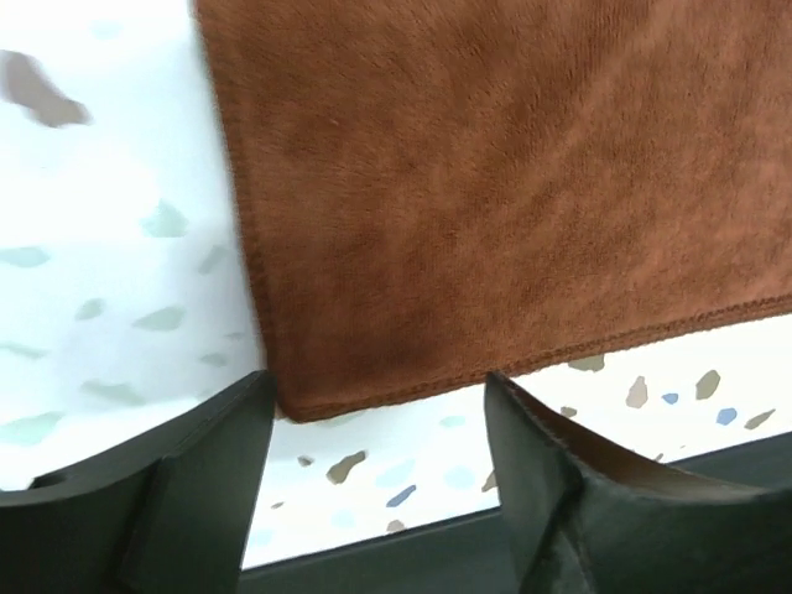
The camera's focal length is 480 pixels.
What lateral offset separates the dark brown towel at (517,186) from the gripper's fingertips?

Right: 44 mm.

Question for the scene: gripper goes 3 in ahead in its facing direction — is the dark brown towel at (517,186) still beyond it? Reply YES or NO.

NO.

